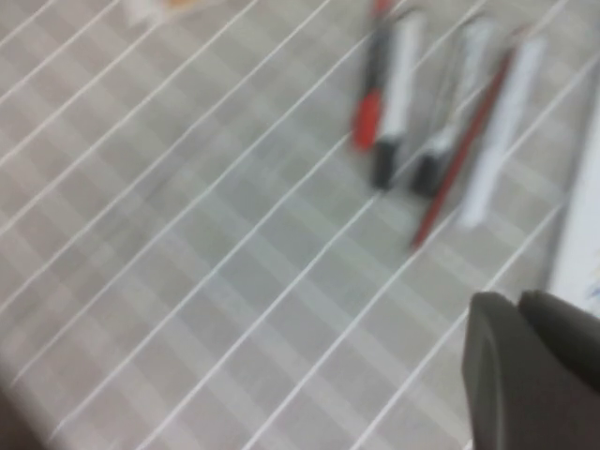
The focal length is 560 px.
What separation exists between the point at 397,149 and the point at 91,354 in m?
0.253

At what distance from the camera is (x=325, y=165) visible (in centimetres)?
41.5

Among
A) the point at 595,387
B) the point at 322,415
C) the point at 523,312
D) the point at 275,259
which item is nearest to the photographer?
the point at 595,387

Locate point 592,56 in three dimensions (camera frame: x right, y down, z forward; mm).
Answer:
(223, -130, 424)

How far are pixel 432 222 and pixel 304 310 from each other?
0.351 ft

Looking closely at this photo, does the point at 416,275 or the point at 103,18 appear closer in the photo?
the point at 416,275

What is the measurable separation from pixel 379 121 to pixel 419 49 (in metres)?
0.077

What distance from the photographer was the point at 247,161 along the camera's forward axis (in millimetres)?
422

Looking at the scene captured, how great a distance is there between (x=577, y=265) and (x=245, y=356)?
0.215 meters

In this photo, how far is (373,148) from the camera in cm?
40.9

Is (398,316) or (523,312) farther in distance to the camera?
(398,316)

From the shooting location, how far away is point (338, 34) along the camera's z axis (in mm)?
456

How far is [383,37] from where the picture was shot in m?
0.448

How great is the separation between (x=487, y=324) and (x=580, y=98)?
371 millimetres

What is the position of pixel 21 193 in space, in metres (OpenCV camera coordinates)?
(-0.204, -0.028, 0.430)

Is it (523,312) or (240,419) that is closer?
(523,312)

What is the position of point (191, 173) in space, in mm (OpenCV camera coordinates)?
(-75, -43, 423)

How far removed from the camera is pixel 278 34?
46.2 cm

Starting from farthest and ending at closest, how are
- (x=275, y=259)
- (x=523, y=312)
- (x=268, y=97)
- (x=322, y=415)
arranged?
(x=268, y=97) > (x=275, y=259) > (x=322, y=415) > (x=523, y=312)

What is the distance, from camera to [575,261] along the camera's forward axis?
353 millimetres

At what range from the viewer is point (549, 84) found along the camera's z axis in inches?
16.52

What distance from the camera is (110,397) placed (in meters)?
0.368

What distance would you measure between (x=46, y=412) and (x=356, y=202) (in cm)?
24.8
